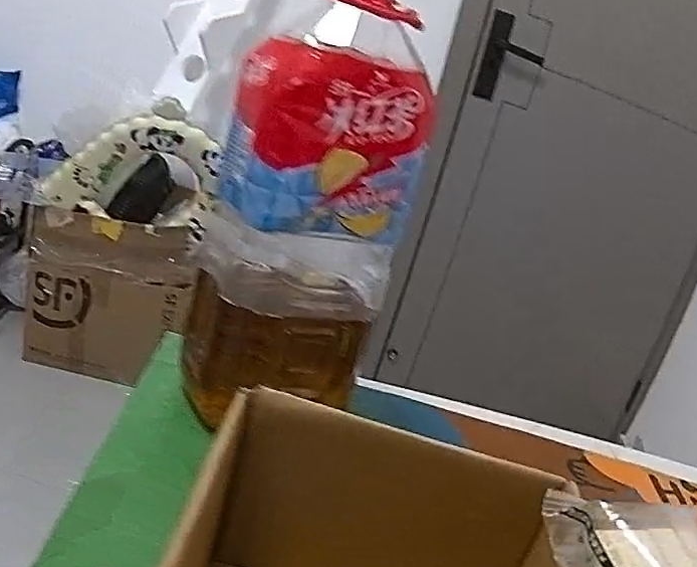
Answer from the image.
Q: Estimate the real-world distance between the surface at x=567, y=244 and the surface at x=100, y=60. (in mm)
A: Roughly 1296 mm.
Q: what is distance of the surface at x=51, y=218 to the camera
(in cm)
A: 156.9 cm.
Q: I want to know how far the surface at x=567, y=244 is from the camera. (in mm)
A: 1953 mm, roughly.
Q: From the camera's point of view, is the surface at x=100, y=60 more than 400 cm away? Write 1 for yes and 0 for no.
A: 0
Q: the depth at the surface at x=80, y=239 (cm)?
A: About 159.6 cm.
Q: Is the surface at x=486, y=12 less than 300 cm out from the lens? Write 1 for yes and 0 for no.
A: 1
